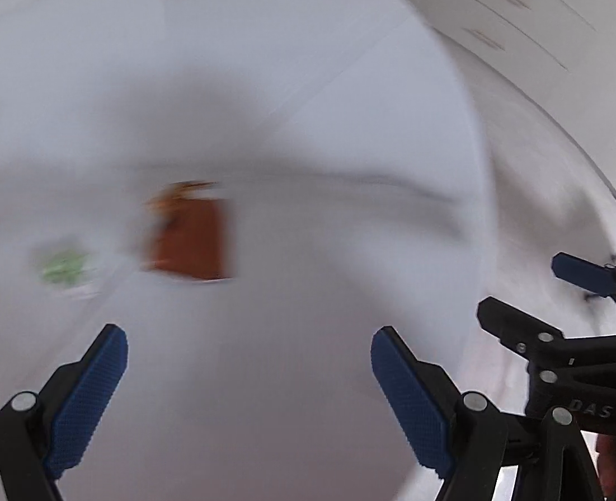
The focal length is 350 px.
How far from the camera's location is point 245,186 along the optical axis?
0.233 metres

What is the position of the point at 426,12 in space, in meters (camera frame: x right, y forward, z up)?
(0.679, 1.406, 1.213)

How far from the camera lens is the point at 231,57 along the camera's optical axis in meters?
0.274

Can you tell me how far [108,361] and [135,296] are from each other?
4.70 inches

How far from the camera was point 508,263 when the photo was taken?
43.61 inches

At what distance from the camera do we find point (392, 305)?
0.727 feet

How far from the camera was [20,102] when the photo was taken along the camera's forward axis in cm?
23.2

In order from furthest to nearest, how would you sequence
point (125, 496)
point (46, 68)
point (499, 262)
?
point (499, 262)
point (46, 68)
point (125, 496)

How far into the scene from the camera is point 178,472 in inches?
6.57

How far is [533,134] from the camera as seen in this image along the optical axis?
1.358 metres

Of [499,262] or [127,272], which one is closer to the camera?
[127,272]

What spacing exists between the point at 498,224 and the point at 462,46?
1.042 meters

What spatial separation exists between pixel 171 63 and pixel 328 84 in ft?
0.474

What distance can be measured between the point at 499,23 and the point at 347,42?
1558 mm

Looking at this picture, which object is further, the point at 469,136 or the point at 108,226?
the point at 469,136

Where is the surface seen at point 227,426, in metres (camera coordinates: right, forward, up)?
(-0.044, 0.182, -0.105)

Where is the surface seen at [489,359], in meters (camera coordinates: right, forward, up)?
(0.615, 0.987, -0.352)

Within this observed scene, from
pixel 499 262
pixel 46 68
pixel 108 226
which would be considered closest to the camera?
pixel 108 226

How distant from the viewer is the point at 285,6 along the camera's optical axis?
31.2 cm

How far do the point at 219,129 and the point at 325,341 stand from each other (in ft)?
0.566

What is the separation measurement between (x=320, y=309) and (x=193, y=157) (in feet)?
0.463

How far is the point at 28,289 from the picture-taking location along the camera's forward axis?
183 millimetres

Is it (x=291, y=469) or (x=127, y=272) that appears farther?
(x=127, y=272)
